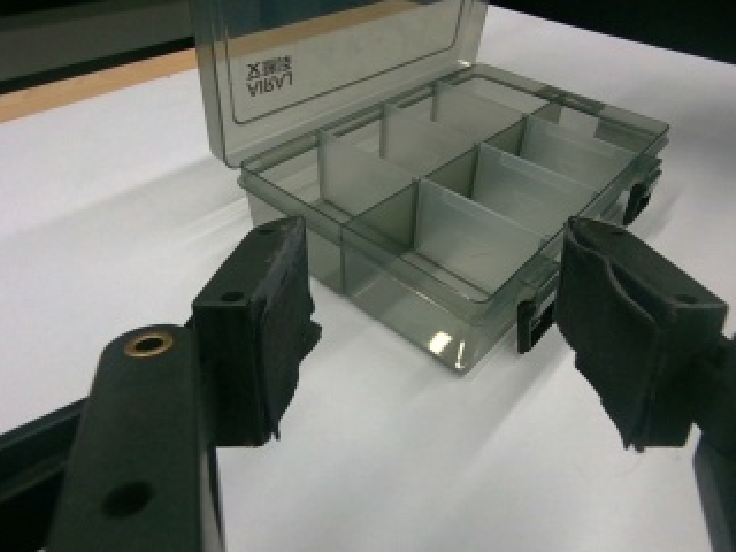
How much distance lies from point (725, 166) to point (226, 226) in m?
0.323

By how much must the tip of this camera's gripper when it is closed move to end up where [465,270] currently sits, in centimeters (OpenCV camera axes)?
(2.8, -0.5, 11.5)

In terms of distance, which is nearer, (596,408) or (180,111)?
(596,408)

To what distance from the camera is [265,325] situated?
0.079m

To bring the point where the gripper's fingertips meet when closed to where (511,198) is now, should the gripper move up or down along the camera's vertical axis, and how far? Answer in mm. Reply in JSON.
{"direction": "up", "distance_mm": 41}

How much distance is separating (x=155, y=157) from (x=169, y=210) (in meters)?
0.060

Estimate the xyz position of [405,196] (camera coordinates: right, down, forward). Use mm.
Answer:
(17, -35, 217)

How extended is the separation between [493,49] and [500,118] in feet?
0.792

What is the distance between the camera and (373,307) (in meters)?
0.208

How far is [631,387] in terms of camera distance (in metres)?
0.079

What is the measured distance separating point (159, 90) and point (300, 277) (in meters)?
0.344

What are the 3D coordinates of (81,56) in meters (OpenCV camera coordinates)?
(-0.826, -0.637, 1.493)

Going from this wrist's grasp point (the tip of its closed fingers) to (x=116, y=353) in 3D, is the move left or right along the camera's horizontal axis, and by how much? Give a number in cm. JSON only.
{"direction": "left", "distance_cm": 5.3}

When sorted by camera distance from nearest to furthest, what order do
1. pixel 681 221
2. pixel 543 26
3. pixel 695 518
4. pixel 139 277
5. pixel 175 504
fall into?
1. pixel 175 504
2. pixel 695 518
3. pixel 139 277
4. pixel 681 221
5. pixel 543 26

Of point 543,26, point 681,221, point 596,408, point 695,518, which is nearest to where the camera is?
point 695,518

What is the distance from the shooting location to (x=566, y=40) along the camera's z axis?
51.1cm

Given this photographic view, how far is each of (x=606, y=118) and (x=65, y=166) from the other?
32.0 centimetres

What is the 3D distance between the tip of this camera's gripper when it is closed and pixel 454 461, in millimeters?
82

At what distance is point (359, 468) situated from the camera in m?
0.164

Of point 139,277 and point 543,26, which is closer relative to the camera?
point 139,277

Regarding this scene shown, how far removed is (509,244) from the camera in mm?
202

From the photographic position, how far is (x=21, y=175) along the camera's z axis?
292 mm

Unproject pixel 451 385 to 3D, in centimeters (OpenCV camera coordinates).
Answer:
(3.2, 4.1, 18.8)

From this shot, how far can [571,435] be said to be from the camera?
0.562 feet

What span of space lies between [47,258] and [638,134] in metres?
0.313

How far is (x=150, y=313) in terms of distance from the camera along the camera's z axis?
0.704 ft

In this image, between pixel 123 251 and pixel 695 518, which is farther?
pixel 123 251
